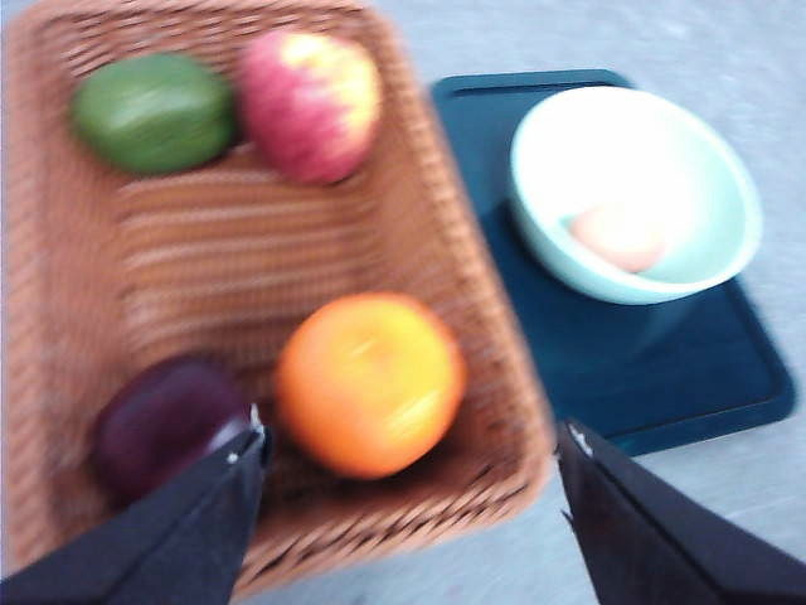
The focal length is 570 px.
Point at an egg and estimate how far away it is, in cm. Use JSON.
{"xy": [622, 232], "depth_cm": 35.7}
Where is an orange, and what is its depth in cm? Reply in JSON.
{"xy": [370, 377], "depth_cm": 22.4}
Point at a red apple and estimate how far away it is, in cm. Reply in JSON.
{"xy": [309, 85], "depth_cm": 27.3}
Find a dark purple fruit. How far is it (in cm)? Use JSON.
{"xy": [180, 409], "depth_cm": 20.5}
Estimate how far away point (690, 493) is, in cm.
30.3
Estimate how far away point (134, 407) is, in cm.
20.5
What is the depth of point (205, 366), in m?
0.218
